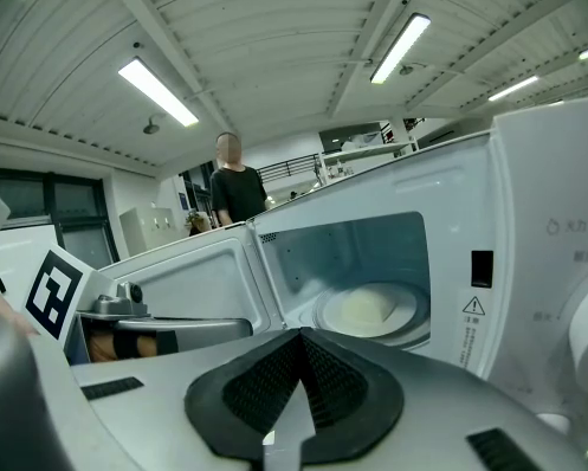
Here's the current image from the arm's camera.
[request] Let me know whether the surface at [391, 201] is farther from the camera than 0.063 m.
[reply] Yes
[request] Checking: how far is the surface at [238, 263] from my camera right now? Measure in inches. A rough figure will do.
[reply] 12 in
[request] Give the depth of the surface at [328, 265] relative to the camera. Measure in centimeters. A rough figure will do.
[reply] 44 cm
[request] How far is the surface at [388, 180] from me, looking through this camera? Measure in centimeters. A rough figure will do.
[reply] 10 cm
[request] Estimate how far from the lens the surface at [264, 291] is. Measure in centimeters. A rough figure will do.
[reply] 34 cm
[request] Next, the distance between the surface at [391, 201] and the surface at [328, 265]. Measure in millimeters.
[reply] 345 mm
